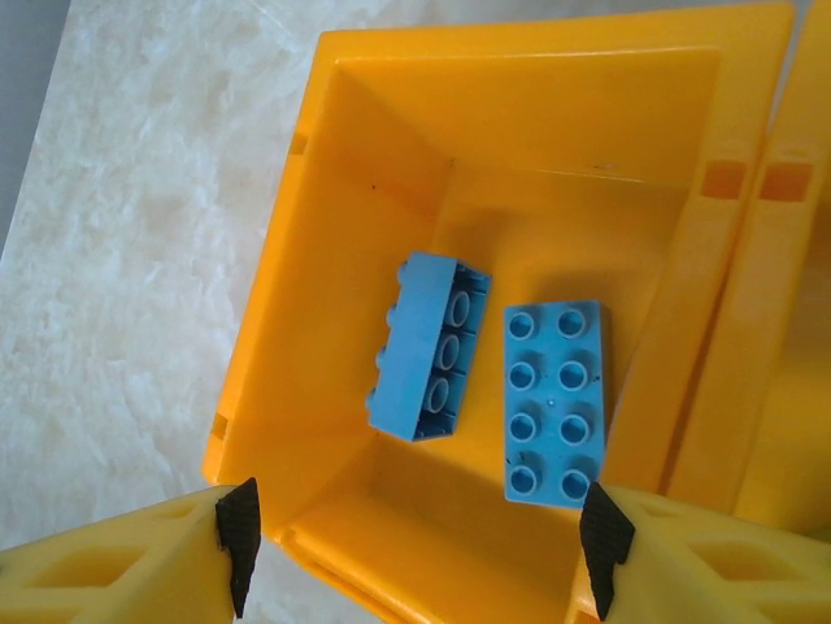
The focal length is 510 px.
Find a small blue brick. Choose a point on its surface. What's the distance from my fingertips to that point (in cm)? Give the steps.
Where the fingertips would meet: pixel (419, 510), depth: about 9.3 cm
Small blue brick: pixel (434, 321), depth: about 17.3 cm
Ahead = object depth - fingertip depth = 17.3 - 9.3 = 8.0 cm
Right of the fingertips: about 0.6 cm
Down from the fingertips: about -3.4 cm
Distance = sqrt(ahead^2 + right^2 + down^2) = sqrt(8.0^2 + 0.6^2 + (-3.4)^2) = 8.7 cm
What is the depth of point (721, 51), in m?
0.096
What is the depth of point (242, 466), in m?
0.159
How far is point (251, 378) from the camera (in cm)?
15.5
